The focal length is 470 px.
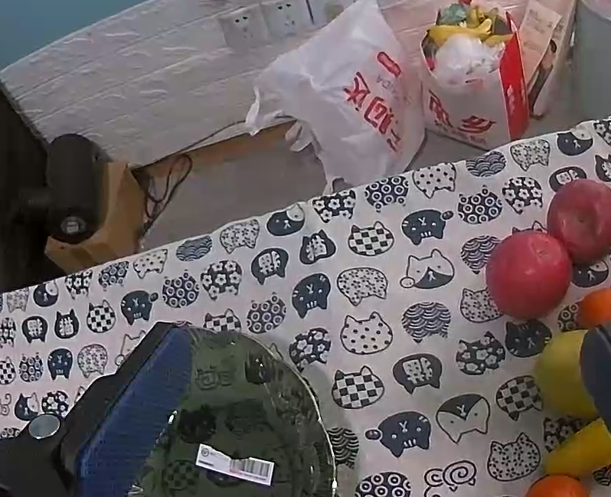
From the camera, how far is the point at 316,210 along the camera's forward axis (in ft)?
1.46

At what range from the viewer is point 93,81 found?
0.86m

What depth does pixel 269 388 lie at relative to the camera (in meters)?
0.39

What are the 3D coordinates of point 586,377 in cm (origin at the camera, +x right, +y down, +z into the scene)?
(6.8, 3.5, 9.9)

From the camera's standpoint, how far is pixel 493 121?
763 mm

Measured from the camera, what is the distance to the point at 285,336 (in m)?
0.41

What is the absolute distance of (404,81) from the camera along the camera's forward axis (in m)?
0.82

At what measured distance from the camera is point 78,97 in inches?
34.91

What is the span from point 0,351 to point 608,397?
0.61 meters

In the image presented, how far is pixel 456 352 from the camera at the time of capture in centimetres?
36.3

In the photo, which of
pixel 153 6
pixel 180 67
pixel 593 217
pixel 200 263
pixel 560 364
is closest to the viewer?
pixel 560 364

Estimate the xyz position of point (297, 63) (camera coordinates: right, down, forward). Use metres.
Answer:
(-0.020, -0.317, 0.767)

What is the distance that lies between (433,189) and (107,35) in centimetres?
70.9

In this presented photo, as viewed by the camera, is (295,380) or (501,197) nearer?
(295,380)

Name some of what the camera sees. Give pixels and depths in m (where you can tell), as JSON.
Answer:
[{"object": "green glass bowl", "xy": [227, 478]}, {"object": "cat-print cloth", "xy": [387, 286], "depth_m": 0.399}]

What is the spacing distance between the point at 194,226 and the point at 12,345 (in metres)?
0.55

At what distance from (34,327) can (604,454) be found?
57.3 cm

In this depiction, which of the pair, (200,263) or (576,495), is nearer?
(576,495)
